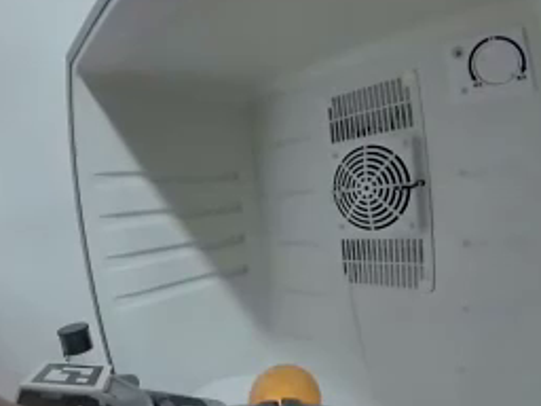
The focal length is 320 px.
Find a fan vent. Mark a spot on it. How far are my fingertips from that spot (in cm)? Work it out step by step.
Where the fingertips would meet: pixel (265, 390), depth ≈ 10.7 cm
Fan vent: pixel (377, 185), depth ≈ 28.2 cm
Ahead = object depth - fingertip depth = 28.2 - 10.7 = 17.5 cm
Right of the fingertips ≈ 9.1 cm
Down from the fingertips ≈ -10.4 cm
Distance = √(ahead² + right² + down²) = √(17.5² + 9.1² + (-10.4)²) = 22.3 cm
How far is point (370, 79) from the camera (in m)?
0.27
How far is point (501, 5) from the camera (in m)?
0.18
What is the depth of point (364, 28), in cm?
23.2
